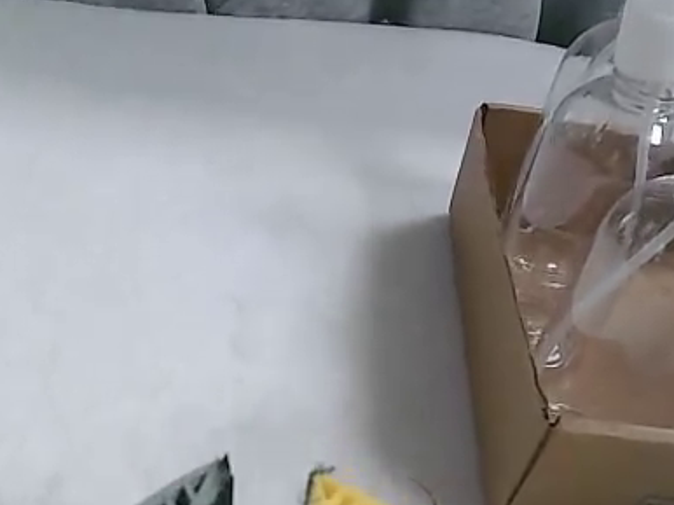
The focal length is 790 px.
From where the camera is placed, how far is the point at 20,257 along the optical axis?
26.5cm

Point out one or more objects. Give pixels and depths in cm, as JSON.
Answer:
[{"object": "box", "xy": [639, 488], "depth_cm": 19.5}]

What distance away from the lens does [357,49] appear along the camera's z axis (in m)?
0.41

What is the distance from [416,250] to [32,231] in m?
0.14

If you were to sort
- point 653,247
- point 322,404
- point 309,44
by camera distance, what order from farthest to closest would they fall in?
point 309,44 > point 322,404 > point 653,247

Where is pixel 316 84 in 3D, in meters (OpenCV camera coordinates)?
(-0.010, -0.078, 0.378)

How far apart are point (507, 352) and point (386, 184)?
125mm

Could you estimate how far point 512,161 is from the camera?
11.83 inches

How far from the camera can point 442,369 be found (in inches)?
10.03

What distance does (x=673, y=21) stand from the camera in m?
0.19

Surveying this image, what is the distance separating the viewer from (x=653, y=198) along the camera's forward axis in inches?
7.32

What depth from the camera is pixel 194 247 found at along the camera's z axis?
0.923 feet

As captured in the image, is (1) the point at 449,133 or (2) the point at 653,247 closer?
(2) the point at 653,247

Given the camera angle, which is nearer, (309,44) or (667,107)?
(667,107)

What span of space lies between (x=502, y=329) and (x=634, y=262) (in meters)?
0.05

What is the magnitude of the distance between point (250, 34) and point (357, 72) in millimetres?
59

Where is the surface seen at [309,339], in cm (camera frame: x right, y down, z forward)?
(-0.9, 2.9, 25.6)

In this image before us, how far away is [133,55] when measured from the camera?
1.228 ft
